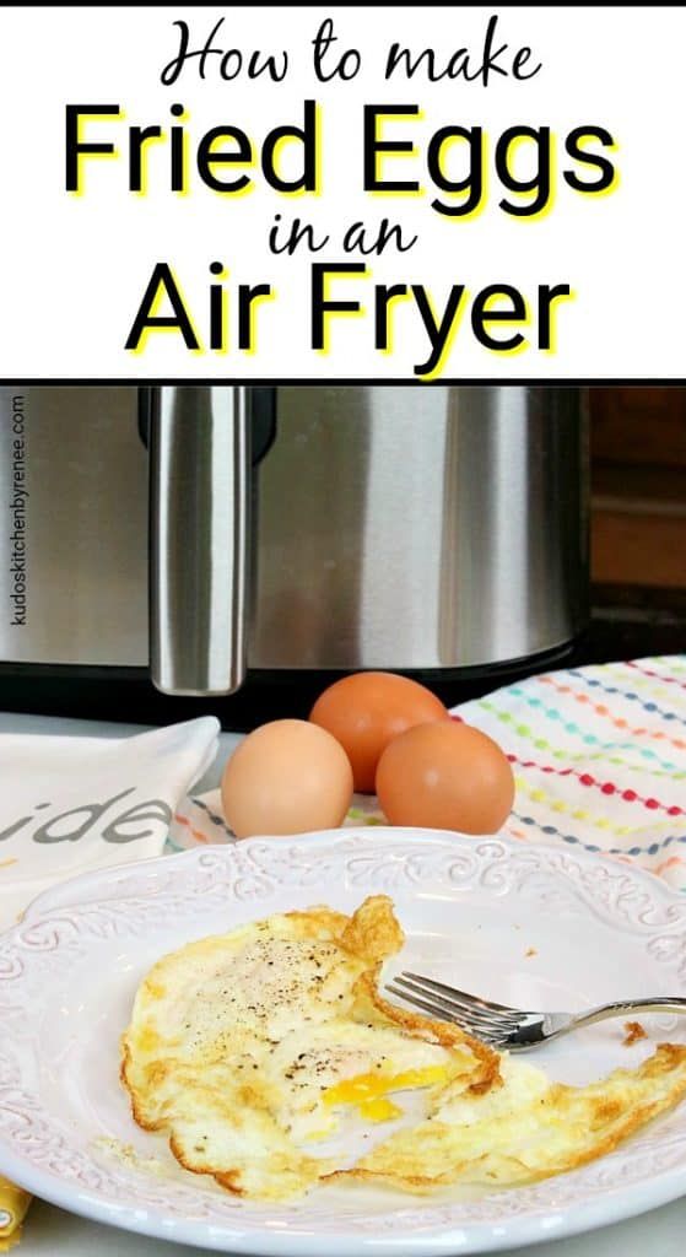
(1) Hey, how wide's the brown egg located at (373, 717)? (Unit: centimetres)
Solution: 4.2 cm
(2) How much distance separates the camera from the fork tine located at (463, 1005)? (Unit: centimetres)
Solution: 67.8 cm
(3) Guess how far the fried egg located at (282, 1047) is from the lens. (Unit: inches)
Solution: 25.1 in
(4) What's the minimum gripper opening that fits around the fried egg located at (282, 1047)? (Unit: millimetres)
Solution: 95 mm
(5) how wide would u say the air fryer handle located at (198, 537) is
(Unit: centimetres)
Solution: 3.4 cm
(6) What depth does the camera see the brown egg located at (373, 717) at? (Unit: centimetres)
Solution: 89.7 cm
